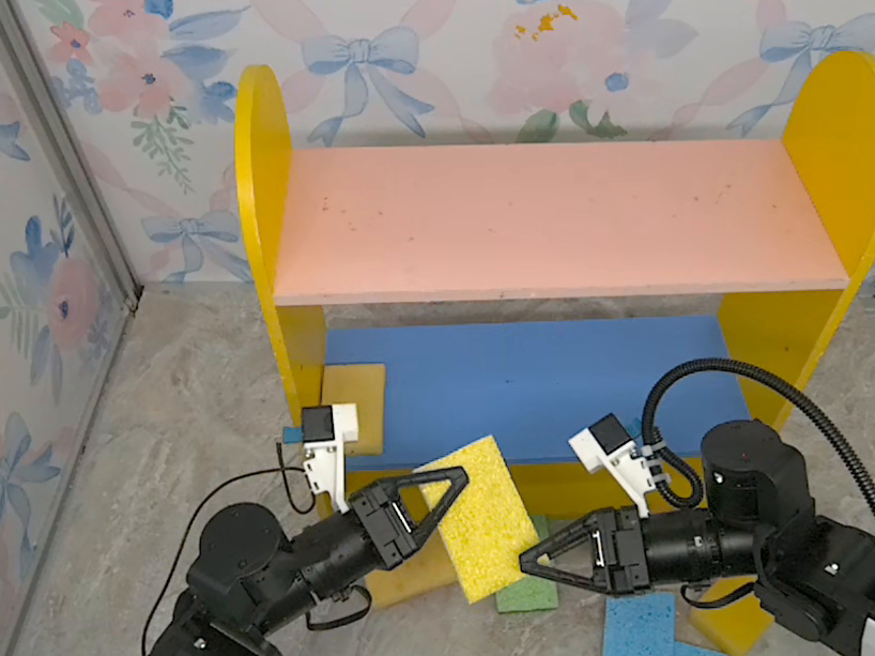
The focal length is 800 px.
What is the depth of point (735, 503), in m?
0.581
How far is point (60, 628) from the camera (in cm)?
89.9
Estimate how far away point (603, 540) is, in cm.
61.8
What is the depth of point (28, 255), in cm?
100.5
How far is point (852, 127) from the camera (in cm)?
61.6
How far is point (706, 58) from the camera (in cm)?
99.0
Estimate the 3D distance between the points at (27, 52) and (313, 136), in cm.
34.4
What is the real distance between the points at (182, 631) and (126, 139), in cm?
73.0
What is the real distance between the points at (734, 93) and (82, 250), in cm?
91.9
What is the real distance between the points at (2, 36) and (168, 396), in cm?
47.4
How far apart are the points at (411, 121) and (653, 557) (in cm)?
67.7
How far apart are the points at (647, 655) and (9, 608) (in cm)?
74.9
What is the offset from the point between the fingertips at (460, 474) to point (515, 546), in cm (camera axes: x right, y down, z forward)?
4.6, 5.7, -2.0
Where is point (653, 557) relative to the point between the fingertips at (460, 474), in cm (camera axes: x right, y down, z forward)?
15.0, 5.6, -6.5
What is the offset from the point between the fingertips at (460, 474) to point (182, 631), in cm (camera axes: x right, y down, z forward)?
-20.5, 10.4, -9.5
